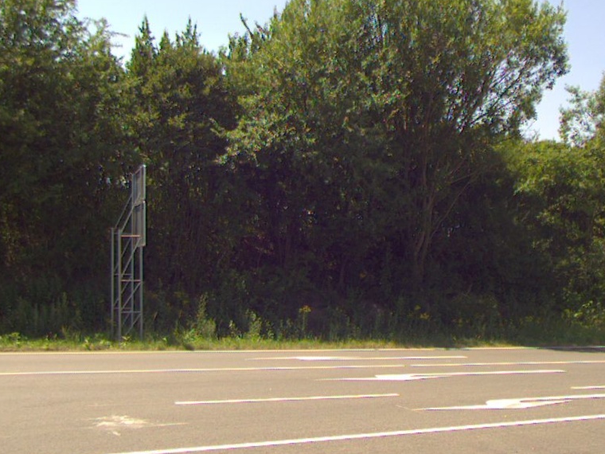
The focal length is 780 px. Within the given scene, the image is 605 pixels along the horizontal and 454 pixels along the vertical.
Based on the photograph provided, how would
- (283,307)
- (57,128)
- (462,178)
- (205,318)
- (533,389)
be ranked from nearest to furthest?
(533,389) < (205,318) < (57,128) < (283,307) < (462,178)

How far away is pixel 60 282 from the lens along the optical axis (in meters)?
22.1

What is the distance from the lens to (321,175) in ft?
73.6

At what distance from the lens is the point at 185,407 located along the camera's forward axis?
868 centimetres

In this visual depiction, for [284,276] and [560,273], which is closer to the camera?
[284,276]

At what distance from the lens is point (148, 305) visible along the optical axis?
72.3 ft

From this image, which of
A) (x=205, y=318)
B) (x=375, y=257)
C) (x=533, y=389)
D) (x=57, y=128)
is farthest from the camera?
(x=375, y=257)

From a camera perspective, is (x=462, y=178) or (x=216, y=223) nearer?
(x=216, y=223)

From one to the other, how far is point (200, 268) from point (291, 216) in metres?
3.27

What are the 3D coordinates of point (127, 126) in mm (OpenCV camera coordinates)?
(-4996, -2750, 22571)

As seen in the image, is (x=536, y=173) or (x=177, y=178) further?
(x=536, y=173)

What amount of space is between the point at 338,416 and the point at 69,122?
54.9ft

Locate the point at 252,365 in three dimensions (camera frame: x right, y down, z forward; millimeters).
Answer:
(-841, 2249, 13095)

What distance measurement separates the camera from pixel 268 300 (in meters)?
23.6

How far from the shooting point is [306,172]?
72.7ft

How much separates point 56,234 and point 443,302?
12114 mm

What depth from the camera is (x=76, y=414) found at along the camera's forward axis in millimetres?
8159

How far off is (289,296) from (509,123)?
8.42 m

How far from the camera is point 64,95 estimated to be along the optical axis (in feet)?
73.7

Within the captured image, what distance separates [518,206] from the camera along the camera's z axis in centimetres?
2787

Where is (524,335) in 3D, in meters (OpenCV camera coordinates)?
(5.96, 2.81, 20.89)

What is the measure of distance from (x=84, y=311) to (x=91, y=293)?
0.69 meters

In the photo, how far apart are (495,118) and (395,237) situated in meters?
6.01
